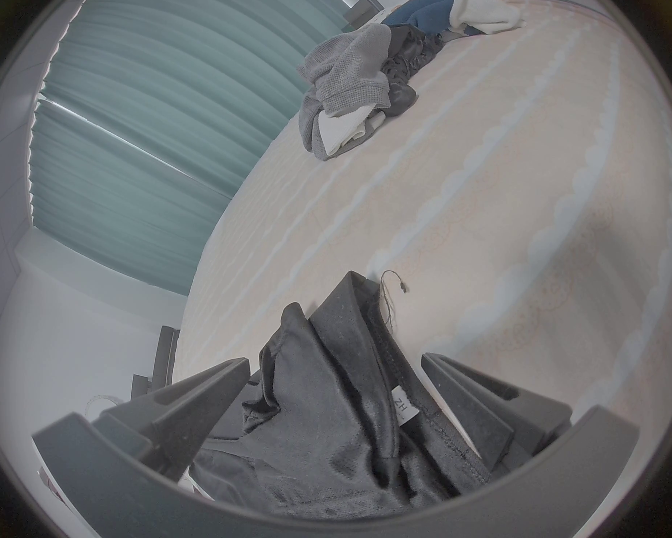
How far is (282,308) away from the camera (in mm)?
216

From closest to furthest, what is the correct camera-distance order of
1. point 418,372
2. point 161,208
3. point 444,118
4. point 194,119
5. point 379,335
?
point 418,372 < point 379,335 < point 444,118 < point 194,119 < point 161,208

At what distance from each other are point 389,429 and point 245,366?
0.087 metres

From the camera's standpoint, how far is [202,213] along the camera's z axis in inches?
55.58

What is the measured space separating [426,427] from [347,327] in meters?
0.078

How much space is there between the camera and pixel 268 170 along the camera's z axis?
1.964 feet

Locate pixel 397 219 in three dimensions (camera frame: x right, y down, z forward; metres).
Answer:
(0.051, -0.040, 0.148)

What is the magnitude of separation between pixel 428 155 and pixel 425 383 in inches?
7.07

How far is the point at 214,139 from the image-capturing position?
103.1 cm

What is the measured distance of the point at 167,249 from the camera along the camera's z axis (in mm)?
1538

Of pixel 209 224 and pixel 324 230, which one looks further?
pixel 209 224

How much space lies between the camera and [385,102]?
0.176 meters

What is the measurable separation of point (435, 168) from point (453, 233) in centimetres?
6.6

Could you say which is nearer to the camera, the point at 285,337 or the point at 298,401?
the point at 298,401

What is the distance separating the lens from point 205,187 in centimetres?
126.0

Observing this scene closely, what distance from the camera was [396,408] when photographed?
0.094m

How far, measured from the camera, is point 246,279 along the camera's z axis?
335mm

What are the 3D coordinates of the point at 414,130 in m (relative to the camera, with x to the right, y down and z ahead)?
(0.087, -0.151, 0.169)

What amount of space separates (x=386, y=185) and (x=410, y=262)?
8.7 cm

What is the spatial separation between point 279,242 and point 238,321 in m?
0.159

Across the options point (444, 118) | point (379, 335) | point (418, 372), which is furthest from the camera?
point (444, 118)

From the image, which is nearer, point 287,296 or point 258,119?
point 287,296

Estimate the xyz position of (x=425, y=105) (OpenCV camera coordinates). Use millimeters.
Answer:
(110, -196, 169)
